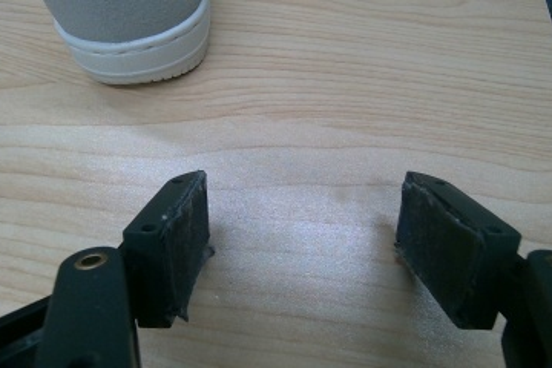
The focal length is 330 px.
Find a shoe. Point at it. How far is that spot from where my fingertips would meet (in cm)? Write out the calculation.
Where the fingertips would meet: at (303, 203), depth ≈ 11.2 cm
Shoe: at (135, 42), depth ≈ 11.9 cm
Forward = object depth - fingertip depth = 11.9 - 11.2 = 0.7 cm
Right of the fingertips ≈ -6.0 cm
Down from the fingertips ≈ -5.7 cm
Total distance = sqrt(forward^2 + right^2 + down^2) = sqrt(0.7^2 + (-6.0)^2 + (-5.7)^2) = 8.3 cm
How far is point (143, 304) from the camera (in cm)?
6.8
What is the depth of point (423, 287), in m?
0.101
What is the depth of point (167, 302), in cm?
6.8
